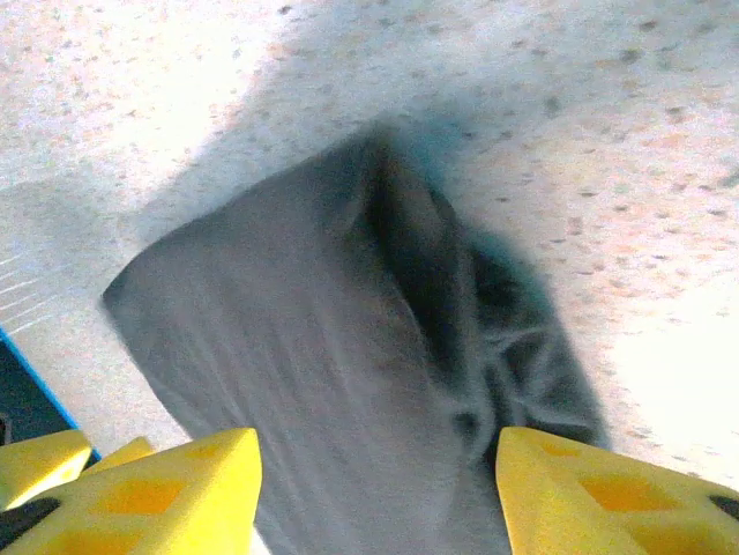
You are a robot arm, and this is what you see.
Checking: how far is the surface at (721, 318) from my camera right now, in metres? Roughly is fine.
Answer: about 0.12 m
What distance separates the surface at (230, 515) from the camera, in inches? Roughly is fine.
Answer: about 3 in
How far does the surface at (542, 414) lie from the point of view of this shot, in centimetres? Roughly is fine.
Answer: about 15 cm
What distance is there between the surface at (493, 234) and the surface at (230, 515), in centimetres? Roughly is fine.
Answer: about 11 cm
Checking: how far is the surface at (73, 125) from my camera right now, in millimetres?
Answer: about 247 mm
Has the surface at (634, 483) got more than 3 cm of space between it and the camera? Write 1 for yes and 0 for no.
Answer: 1
